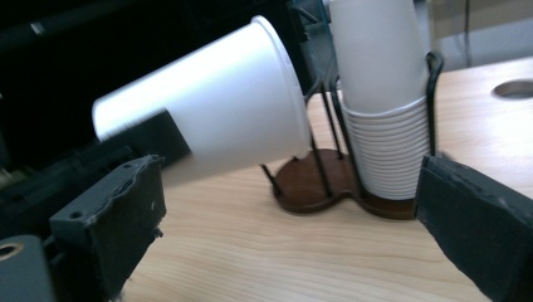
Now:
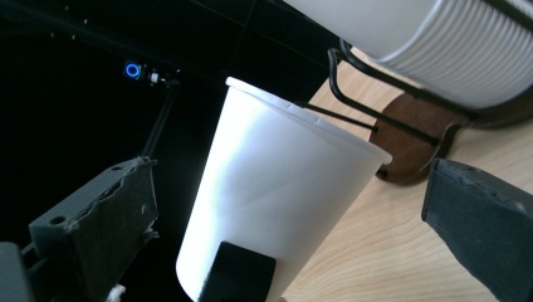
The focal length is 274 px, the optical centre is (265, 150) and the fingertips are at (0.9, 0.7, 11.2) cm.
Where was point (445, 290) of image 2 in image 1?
[263, 295]
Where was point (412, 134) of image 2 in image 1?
[321, 179]
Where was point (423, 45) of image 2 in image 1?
[380, 123]
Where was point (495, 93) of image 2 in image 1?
[386, 189]
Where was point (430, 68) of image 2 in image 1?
[370, 142]
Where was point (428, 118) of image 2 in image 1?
[336, 177]
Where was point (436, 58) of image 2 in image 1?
[379, 138]
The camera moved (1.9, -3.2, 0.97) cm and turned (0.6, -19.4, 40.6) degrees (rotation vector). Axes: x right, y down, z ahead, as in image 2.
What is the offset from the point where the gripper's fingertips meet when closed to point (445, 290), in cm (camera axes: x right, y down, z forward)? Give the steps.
In image 1: (263, 295)
Lens distortion: small
With the camera's turn undone = (263, 295) rotated by (-0.6, 19.4, -40.6) degrees = (464, 244)
Shift in y = 244 − 290 = -46 px
Pixels from centre = 244 − 150 = 94 px
Depth = (focal length × move down − pixels from centre × move ahead) / shift = (274 × (-3.2) − 94 × 0.97) / (-46) = (-876.8 − 91.18) / (-46) = -967.98 / (-46) = 21.0 cm
Right of the camera = (x − centre x) × depth / focal length = (445 − 265) × 21.0 / 274 = 13.8 cm
Down from the camera = (y − centre y) × depth / focal length = (290 − 150) × 21.0 / 274 = 10.7 cm
From the fingertips = (right, down, depth) − fingertips = (13.8, 10.7, 21.0) − (0.9, 0.7, 11.2) = (12.9, 10.0, 9.8) cm
Between the fingers? no
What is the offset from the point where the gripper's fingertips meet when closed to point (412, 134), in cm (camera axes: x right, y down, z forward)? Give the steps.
In image 1: (321, 179)
Lens distortion: small
With the camera's turn undone = (321, 179) rotated by (-0.6, 19.4, -40.6) degrees = (429, 101)
Shift in y = 101 − 134 = -33 px
Pixels from centre = 101 − 150 = -49 px
Depth = (focal length × move down − pixels from centre × move ahead) / shift = (274 × (-3.2) − (-49) × 0.97) / (-33) = (-876.8 − (-47.53)) / (-33) = -829.27 / (-33) = 25.1 cm
Right of the camera = (x − centre x) × depth / focal length = (412 − 265) × 25.1 / 274 = 13.5 cm
Down from the camera = (y − centre y) × depth / focal length = (134 − 150) × 25.1 / 274 = -1.5 cm
From the fingertips = (right, down, depth) − fingertips = (13.5, -1.5, 25.1) − (0.9, 0.7, 11.2) = (12.6, -2.2, 13.9) cm
Between the fingers? no
